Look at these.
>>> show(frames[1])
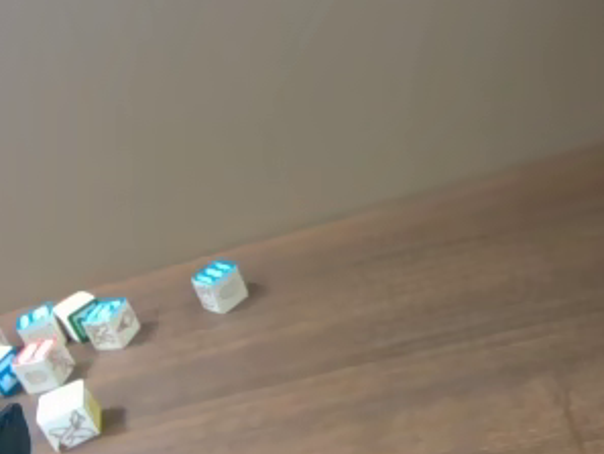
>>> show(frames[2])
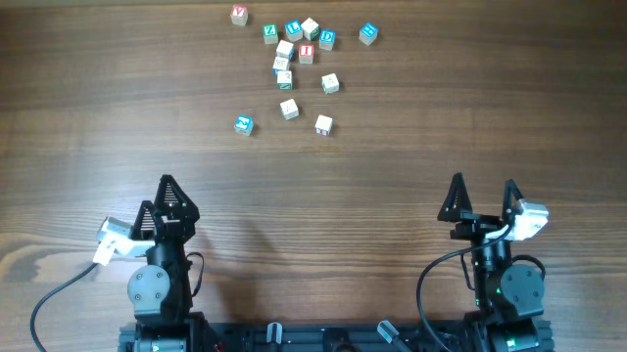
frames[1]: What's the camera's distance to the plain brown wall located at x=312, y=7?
0.553 m
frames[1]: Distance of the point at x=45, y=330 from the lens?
0.566 m
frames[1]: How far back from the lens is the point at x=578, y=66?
0.563 m
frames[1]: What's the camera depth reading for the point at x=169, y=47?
0.574 m
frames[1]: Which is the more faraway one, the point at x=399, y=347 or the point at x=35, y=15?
the point at x=35, y=15
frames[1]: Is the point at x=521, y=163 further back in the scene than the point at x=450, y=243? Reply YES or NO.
YES
